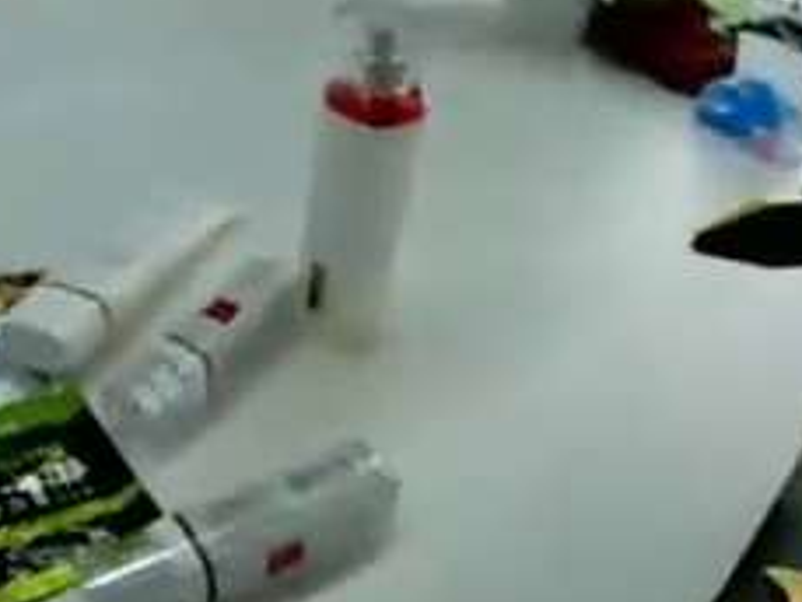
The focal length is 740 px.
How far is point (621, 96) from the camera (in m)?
0.865
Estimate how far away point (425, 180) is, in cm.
55.8
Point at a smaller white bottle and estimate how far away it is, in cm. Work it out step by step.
Position in the image: (369, 110)
Edges: (314, 176), (407, 192)
Size in the image = sqrt((407 - 314)**2 + (192 - 176)**2) = 94 px
Actual size ~ 4.2 cm
Depth = focal length * actual size / size in the image = 740 * 4.2 / 94 = 33.1 cm
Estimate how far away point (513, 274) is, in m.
0.455
